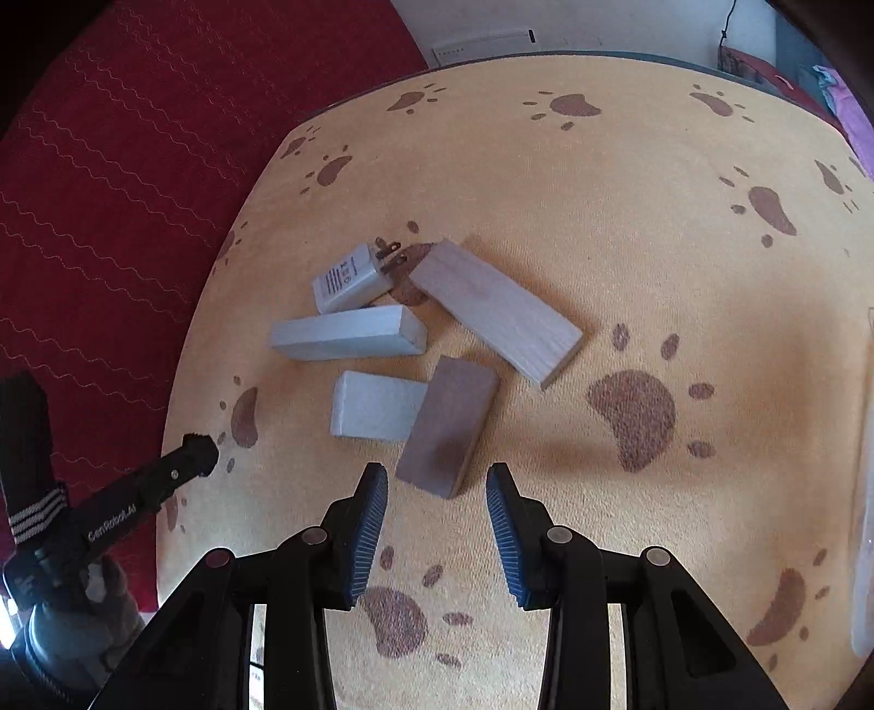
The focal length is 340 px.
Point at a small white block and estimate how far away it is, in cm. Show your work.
Location: (377, 407)
Opposite edges: (372, 440), (382, 375)
Size in pixels = sqrt((382 - 372)^2 + (440 - 375)^2) = 66 px
Actual size ≈ 3.0 cm
Depth = focal length * actual size / size in pixels = 340 * 3.0 / 66 = 15.5 cm
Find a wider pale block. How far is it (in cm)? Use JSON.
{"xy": [497, 311], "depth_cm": 14.8}
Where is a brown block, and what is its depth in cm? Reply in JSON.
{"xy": [448, 420], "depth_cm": 14.4}
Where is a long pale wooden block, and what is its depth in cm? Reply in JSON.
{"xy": [349, 335], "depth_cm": 15.7}
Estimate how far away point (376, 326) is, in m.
0.15
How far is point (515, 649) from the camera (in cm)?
11.9
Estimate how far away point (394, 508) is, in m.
0.16
